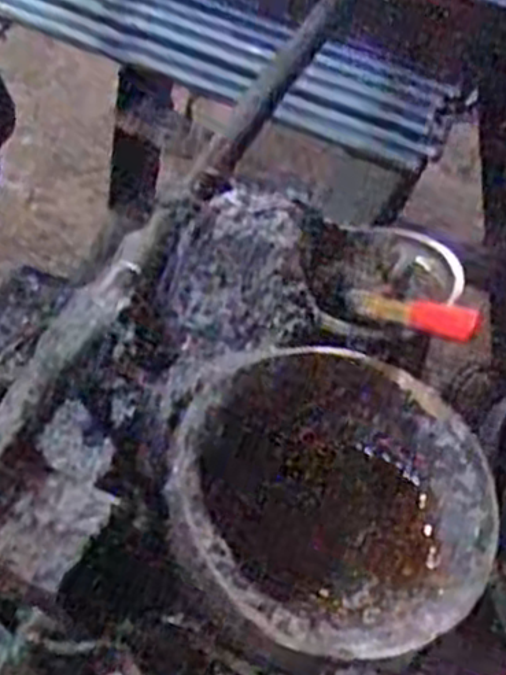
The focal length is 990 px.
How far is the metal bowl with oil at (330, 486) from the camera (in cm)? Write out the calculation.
Edges: (165, 505), (498, 505)
Actual size ≈ 13.3 cm
Size in the image = 498 - 165 = 333 px
Depth = focal length * actual size / size in the image = 990 * 13.3 / 333 = 39.5 cm
